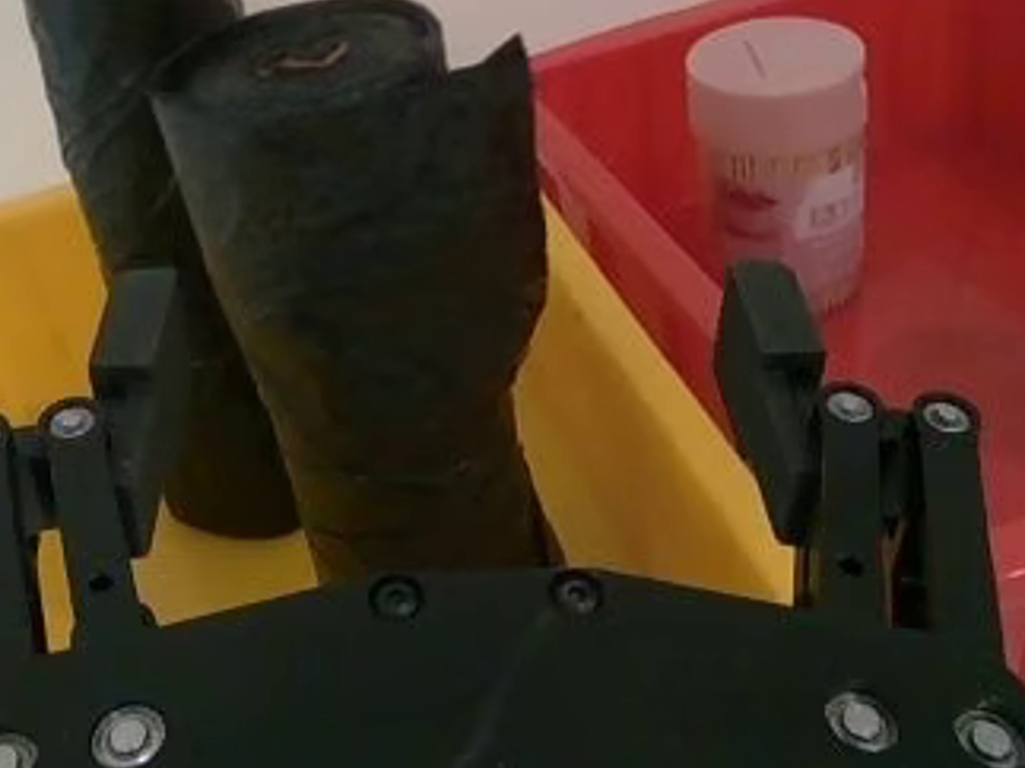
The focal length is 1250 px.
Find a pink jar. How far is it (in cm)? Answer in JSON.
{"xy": [775, 84], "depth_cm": 36.6}
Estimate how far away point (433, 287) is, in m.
0.21
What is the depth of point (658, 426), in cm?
26.8
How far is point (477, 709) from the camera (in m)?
0.10
